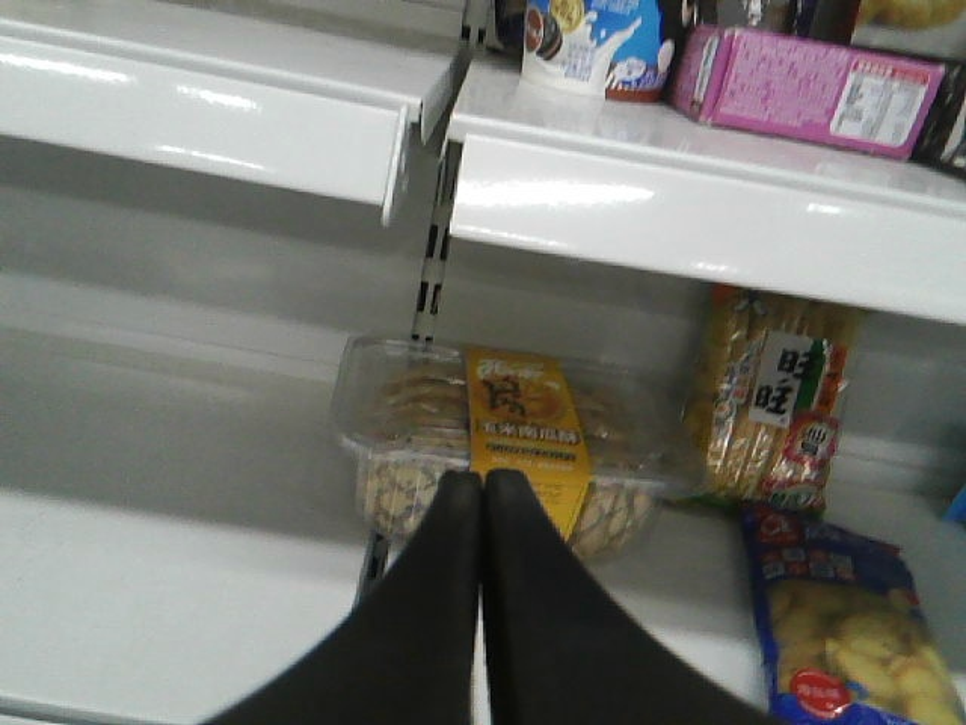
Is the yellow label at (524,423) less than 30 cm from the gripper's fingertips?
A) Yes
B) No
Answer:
B
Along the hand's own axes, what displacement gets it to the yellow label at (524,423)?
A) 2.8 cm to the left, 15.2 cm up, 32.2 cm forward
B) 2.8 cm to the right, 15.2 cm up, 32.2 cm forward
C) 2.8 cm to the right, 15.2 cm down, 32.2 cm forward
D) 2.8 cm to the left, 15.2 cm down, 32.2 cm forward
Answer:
C
